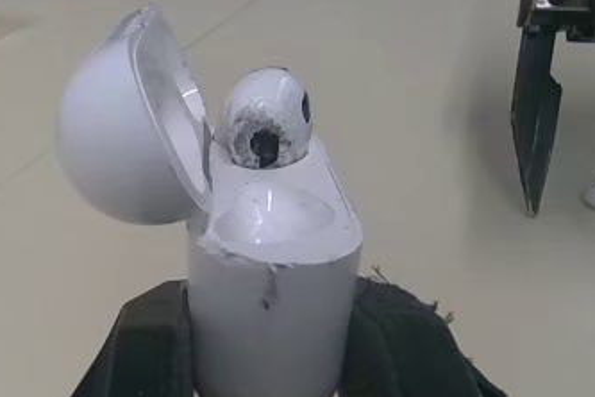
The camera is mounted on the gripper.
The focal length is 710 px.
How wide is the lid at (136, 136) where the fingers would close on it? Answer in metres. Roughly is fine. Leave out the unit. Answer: 0.02
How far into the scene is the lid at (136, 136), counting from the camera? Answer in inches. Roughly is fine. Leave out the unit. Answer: 3
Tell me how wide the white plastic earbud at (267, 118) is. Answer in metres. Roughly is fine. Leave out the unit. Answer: 0.01
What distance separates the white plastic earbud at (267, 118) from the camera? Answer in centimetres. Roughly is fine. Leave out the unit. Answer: 8
